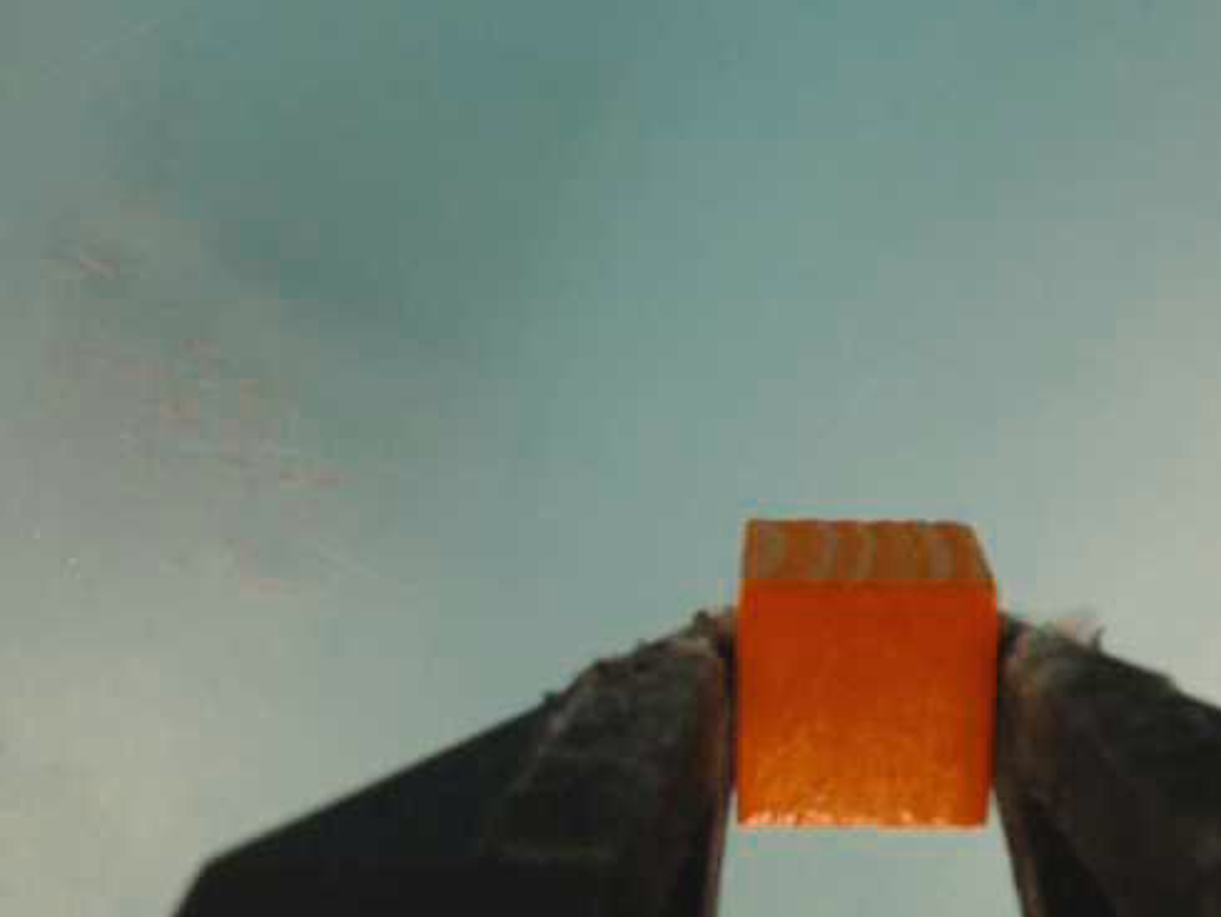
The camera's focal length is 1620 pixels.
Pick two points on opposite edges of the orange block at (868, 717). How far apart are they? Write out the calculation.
Physical span ≈ 2.9 cm
Endpoints: (868, 522), (868, 826)
Apparent span = 826 - 522 = 304 px
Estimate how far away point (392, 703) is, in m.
0.35
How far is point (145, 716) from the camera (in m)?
0.35
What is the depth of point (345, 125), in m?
0.32
